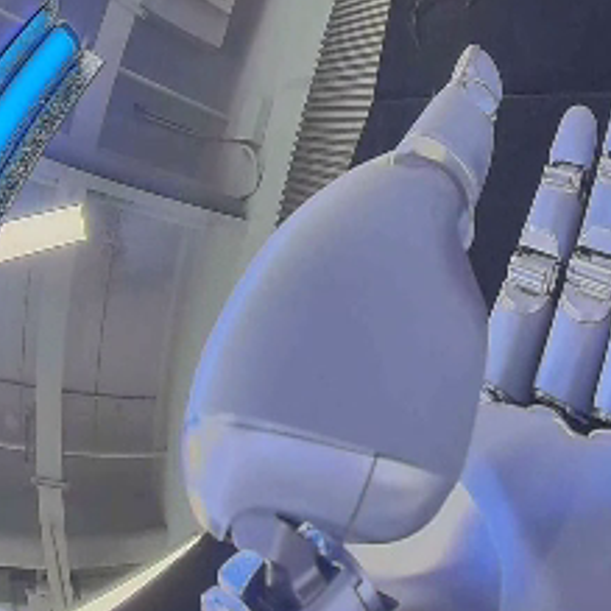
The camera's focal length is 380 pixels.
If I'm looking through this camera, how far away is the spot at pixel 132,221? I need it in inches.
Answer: ~80.2 inches.
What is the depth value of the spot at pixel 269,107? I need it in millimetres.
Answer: ~1789 millimetres.
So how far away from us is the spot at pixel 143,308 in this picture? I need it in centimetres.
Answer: ~219.7 centimetres.
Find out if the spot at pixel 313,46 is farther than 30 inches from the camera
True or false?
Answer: True.
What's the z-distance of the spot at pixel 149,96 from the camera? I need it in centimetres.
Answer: ~184.6 centimetres.
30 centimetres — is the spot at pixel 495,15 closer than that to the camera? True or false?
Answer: False.
